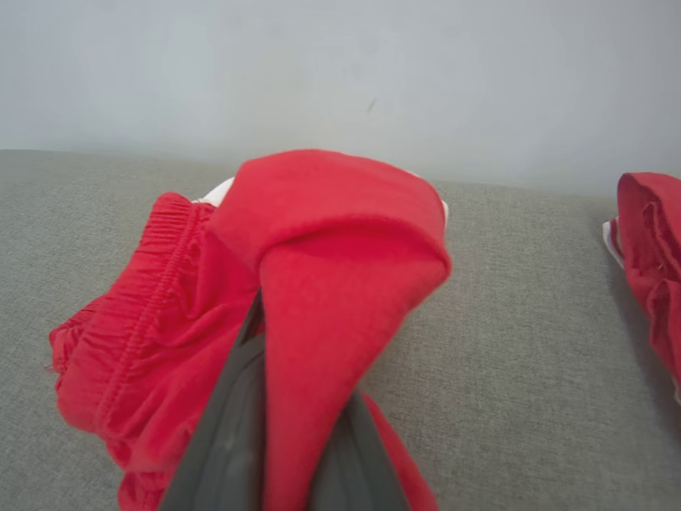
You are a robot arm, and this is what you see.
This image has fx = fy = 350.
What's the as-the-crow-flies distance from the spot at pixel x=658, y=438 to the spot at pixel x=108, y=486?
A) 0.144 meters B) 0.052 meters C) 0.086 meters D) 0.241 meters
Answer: D
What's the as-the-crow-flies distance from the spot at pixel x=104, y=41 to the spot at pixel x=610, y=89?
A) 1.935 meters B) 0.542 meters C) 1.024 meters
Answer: B
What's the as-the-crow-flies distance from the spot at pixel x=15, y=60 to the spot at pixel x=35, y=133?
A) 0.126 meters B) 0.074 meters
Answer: A
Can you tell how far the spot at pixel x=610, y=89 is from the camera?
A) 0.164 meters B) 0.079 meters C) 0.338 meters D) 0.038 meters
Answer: C
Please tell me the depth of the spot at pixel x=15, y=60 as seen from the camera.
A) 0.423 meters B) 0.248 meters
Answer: A
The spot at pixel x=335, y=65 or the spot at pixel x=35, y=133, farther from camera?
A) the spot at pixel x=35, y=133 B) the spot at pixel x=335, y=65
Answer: A
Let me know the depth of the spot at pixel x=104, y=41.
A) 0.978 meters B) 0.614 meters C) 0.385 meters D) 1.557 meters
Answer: C
